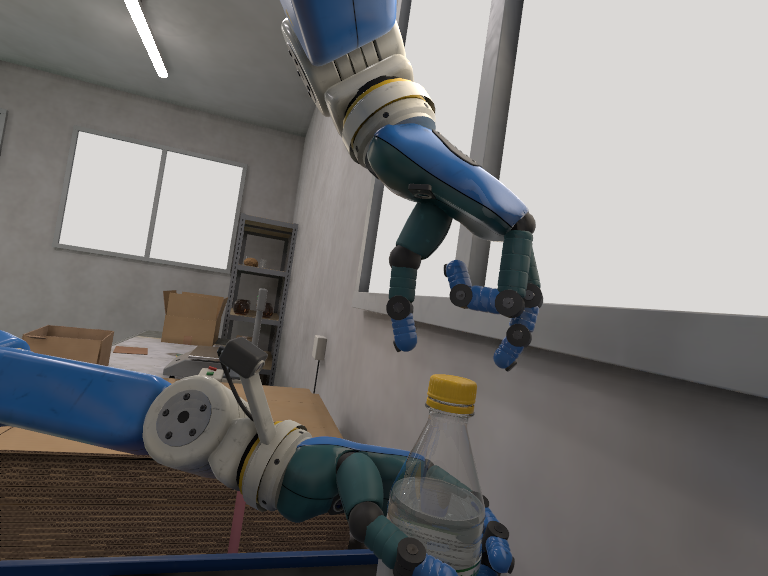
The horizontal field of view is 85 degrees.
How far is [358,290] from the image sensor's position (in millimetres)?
1042

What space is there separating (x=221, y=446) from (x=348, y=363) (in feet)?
2.79

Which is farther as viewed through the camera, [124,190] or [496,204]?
[124,190]

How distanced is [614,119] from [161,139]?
4.63 metres

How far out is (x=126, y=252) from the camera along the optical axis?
13.231ft

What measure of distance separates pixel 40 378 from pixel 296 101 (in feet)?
12.43

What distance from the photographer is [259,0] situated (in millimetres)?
2463

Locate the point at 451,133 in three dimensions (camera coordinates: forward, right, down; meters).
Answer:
(0.698, 0.112, -0.256)

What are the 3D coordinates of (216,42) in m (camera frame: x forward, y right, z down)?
(2.964, -1.178, -1.726)

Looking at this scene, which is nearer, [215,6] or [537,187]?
[537,187]

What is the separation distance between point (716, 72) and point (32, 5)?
4.05 m

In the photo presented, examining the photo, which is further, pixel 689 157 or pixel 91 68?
pixel 91 68

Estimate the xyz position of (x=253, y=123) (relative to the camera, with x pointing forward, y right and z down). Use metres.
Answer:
(4.345, -1.345, -1.696)

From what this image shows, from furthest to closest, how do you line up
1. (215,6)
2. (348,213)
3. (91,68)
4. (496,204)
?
1. (91,68)
2. (215,6)
3. (348,213)
4. (496,204)

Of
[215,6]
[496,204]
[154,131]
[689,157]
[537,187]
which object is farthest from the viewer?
[154,131]

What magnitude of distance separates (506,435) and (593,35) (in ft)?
1.33

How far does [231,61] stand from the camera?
318.9 centimetres

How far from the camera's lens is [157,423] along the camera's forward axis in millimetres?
315

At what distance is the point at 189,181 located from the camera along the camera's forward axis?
13.752 ft

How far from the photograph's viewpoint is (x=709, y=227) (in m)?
0.27

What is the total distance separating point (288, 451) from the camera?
302 mm

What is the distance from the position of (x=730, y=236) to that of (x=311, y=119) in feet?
13.71

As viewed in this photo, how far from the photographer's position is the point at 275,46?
2.91 metres
